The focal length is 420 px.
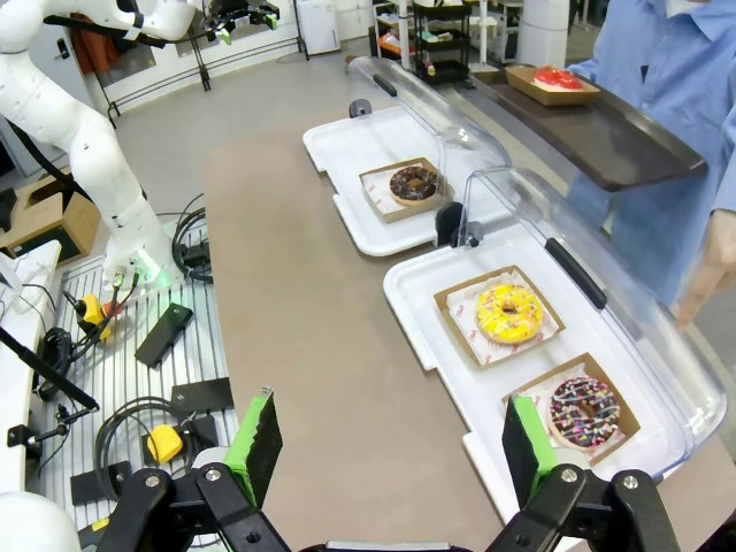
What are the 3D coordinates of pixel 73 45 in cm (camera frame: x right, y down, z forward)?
(-267.1, -217.2, 261.8)

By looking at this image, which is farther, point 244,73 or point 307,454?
point 244,73

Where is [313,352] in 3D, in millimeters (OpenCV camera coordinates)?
(-78, 94, 581)

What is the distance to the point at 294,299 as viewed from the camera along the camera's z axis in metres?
0.65

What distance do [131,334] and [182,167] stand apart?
6.663ft

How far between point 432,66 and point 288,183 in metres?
2.58

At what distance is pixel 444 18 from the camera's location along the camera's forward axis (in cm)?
253.3

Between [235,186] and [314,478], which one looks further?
[235,186]

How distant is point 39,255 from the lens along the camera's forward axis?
36.66 inches

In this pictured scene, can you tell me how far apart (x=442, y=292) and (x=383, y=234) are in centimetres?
16.9

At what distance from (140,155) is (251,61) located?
1.62m

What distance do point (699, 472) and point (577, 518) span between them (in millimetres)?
531

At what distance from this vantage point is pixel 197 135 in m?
2.78

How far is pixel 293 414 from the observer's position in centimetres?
52.2

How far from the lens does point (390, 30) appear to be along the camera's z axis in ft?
10.17

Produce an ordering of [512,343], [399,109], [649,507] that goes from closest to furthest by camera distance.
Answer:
[649,507] → [512,343] → [399,109]

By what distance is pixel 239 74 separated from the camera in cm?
350.5

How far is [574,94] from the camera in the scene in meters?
0.57

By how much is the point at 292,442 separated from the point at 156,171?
103.16 inches

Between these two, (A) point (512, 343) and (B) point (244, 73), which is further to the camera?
(B) point (244, 73)

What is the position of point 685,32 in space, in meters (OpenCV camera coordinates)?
(0.446, -0.356, 0.379)

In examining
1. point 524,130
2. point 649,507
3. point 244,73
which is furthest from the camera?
point 244,73

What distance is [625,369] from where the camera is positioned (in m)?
0.50
